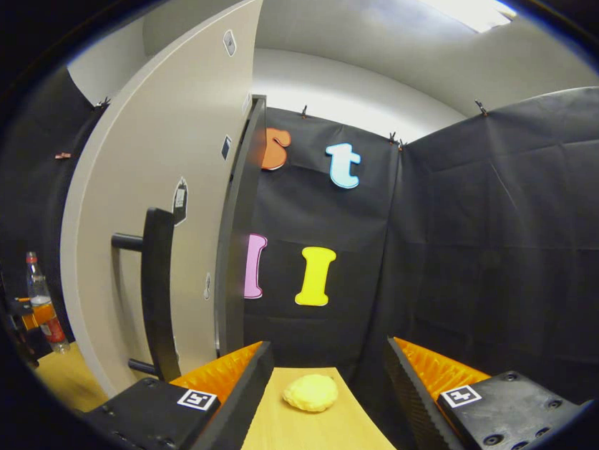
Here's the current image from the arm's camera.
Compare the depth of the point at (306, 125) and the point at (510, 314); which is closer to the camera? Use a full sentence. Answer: The nearer to the camera, of the point at (306, 125) and the point at (510, 314), is the point at (510, 314).
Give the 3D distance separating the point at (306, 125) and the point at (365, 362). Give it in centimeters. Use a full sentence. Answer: The point at (306, 125) and the point at (365, 362) are 62.7 cm apart.
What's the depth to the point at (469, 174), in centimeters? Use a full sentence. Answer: From where the picture was taken, the point at (469, 174) is about 29.4 cm away.
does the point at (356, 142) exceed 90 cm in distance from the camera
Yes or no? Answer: No
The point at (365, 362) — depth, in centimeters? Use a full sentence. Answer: From where the picture was taken, the point at (365, 362) is about 41.2 cm away.
